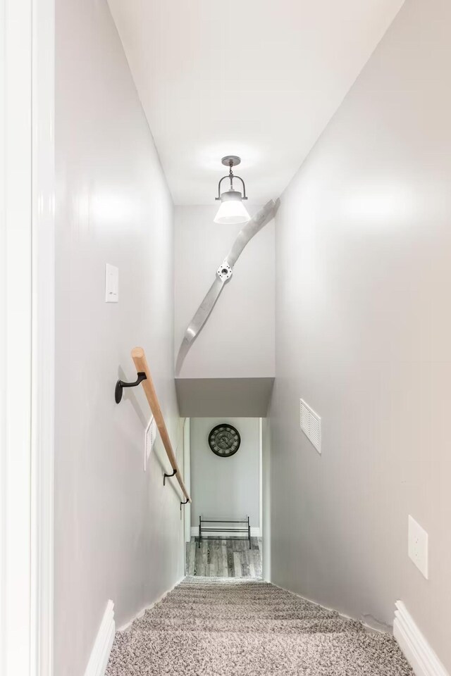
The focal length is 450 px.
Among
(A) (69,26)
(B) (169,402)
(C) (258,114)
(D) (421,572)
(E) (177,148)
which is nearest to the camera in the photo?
(A) (69,26)

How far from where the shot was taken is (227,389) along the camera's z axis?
3.98 m

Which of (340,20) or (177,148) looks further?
(177,148)

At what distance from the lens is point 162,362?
116 inches

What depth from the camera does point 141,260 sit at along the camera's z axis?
6.63ft

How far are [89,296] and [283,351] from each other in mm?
2364

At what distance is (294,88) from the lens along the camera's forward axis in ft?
6.08

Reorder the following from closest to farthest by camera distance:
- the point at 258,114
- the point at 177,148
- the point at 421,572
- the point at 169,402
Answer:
the point at 421,572, the point at 258,114, the point at 177,148, the point at 169,402

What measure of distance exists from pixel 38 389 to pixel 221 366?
2988 millimetres

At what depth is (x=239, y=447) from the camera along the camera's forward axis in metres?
6.65

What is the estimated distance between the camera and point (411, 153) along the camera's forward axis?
50.1 inches

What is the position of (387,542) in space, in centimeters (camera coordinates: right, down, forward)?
(53, 67, 148)

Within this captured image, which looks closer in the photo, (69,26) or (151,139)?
(69,26)

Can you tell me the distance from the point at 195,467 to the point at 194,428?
592 mm

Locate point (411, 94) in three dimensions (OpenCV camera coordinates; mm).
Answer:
(523, -685, 1270)

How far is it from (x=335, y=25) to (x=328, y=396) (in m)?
1.48

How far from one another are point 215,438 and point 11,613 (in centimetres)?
584

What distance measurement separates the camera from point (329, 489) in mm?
2168

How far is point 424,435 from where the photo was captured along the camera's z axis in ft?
4.02

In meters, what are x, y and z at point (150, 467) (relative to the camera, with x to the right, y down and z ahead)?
(-0.38, 0.66, 2.29)

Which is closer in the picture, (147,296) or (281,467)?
(147,296)

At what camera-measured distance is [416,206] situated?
125cm

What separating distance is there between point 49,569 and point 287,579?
295 cm
